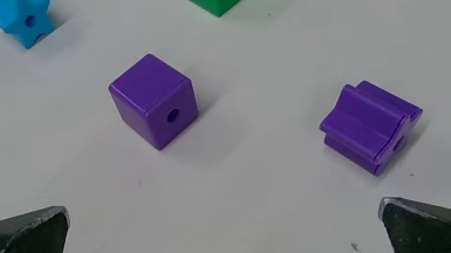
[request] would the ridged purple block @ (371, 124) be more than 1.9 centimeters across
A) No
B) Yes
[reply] B
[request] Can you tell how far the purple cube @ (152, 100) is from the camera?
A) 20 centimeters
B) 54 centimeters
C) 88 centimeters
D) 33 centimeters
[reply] A
